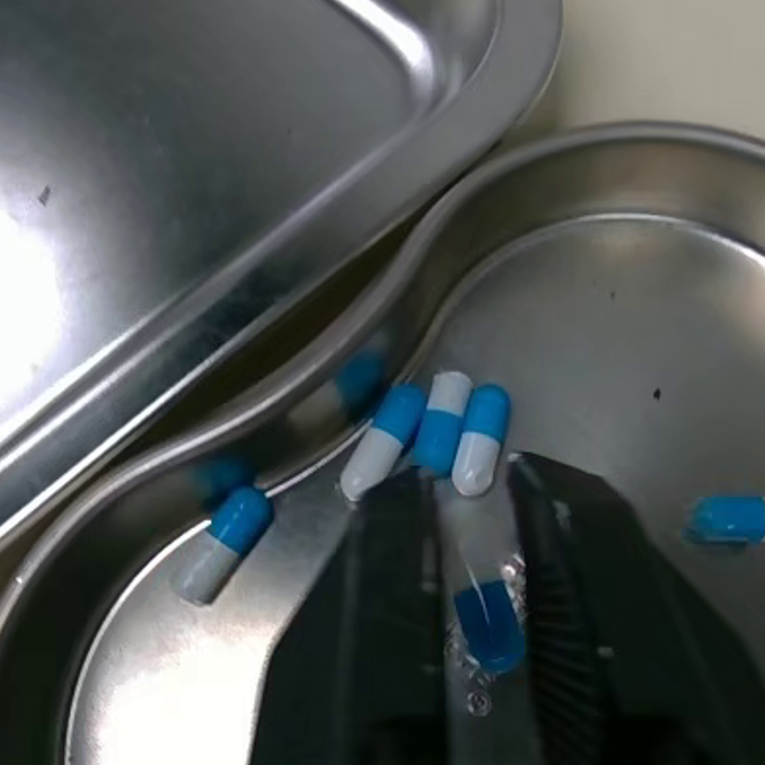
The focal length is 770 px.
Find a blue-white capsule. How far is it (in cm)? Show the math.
Pixel: (488, 413)
Endpoints: (469, 496), (494, 386)
Size in pixels = √((494 − 469)² + (496 − 386)²) = 113 px
True size ≈ 2.0 cm
Distance = focal length × true size / size in pixels = 770 × 2.0 / 113 = 13.6 cm
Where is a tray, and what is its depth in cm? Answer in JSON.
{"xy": [701, 317], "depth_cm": 14.0}
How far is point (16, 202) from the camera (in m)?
0.160
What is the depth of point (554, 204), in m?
0.143
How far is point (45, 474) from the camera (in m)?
0.115
